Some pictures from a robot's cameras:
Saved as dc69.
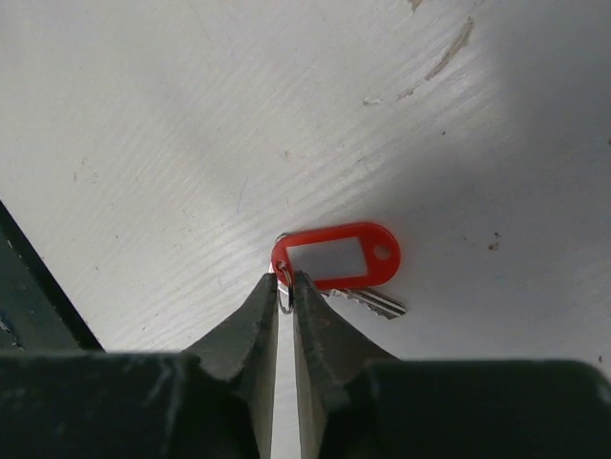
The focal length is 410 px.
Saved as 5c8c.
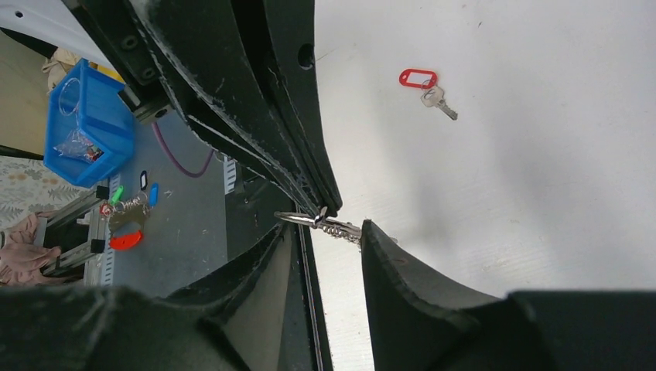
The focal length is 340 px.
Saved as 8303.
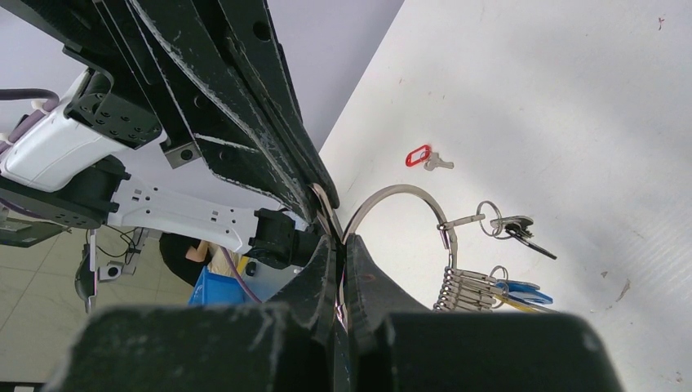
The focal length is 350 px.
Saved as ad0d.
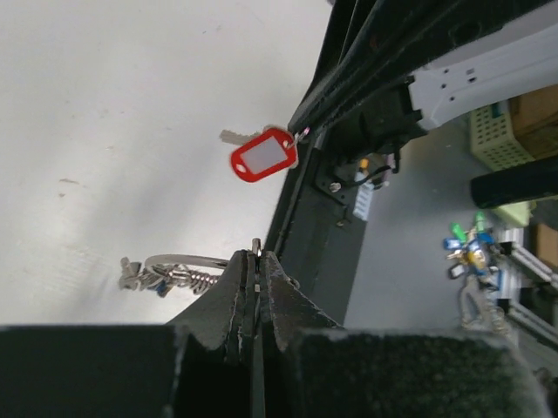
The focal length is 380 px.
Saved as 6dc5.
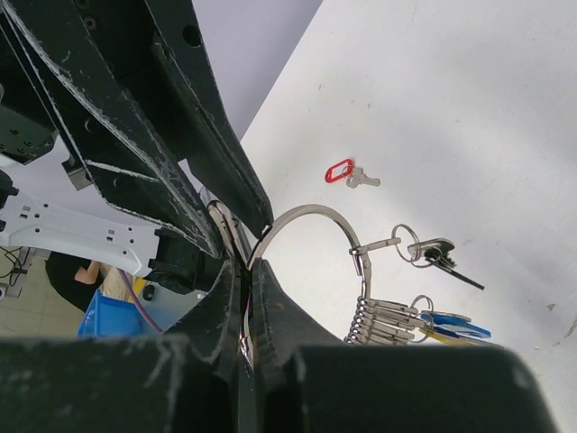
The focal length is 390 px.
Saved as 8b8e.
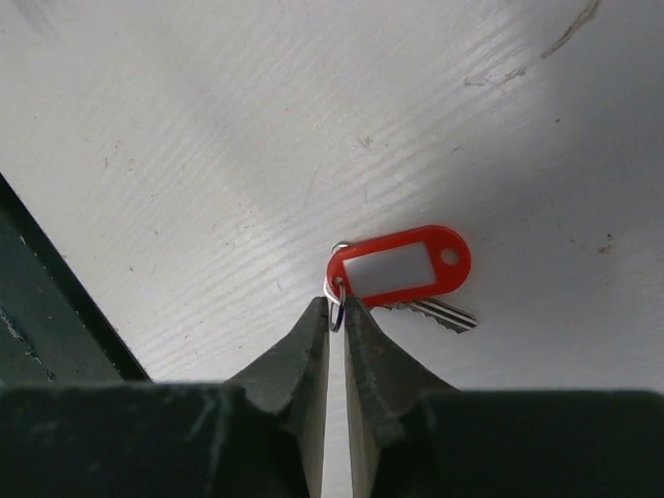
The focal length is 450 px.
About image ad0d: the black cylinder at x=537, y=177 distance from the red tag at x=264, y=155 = 688 mm
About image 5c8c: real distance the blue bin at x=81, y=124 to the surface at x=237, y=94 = 717 mm
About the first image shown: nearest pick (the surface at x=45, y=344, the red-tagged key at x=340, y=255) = The red-tagged key at x=340, y=255
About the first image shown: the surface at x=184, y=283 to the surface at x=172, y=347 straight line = 42 mm
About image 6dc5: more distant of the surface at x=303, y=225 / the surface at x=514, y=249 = The surface at x=303, y=225
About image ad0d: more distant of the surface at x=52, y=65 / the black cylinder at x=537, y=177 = The black cylinder at x=537, y=177
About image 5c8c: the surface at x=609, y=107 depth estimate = 295 mm
